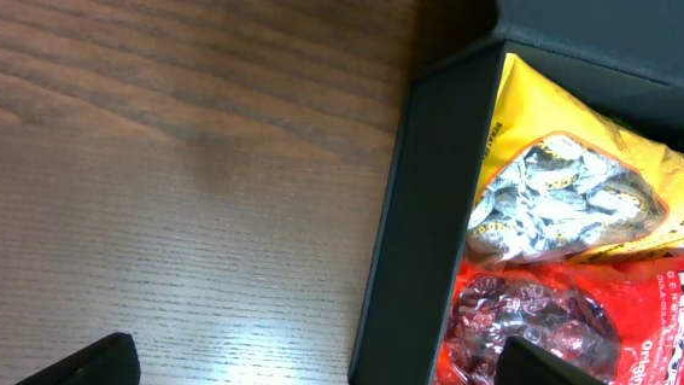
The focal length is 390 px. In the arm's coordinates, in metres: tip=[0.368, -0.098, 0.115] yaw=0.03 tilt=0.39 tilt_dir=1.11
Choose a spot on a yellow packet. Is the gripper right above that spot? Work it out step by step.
Yellow packet: pixel (589, 187)
Spot straight below the gripper: (269, 252)
Offset right in the picture ~ 0.134 m
Offset up in the picture ~ 0.039 m
Picture right, in the arm's axes = (cos(yaw), sin(yaw)) = (cos(0.03), sin(0.03)) = (1.000, 0.030)
Picture up, in the arm's axes = (-sin(yaw), cos(yaw)) = (-0.030, 1.000)
Move = offset right * picture right + offset up * picture up = 0.134 * (1.000, 0.030) + 0.039 * (-0.030, 1.000) = (0.133, 0.043) m
Goal = tip + move = (0.368, -0.098) + (0.133, 0.043) = (0.501, -0.055) m
Distance to move = sqrt(0.133**2 + 0.043**2) = 0.140 m
Lined up (within 0.02 m)? 0.140 >= 0.02, so no
